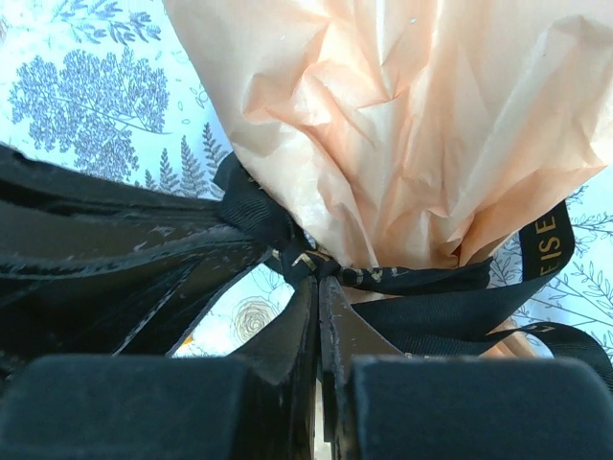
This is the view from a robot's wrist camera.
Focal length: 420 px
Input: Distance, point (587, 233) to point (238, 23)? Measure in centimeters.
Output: They're about 19.8 cm apart.
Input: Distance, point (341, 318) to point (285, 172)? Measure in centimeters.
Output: They're about 6.6 cm apart.
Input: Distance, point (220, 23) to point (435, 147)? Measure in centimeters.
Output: They're about 8.7 cm apart.
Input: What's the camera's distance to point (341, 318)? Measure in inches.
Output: Close to 4.0 in.
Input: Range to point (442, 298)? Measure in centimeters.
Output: Point (442, 298) sits about 14.2 cm away.
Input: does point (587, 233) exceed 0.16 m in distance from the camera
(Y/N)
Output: Y
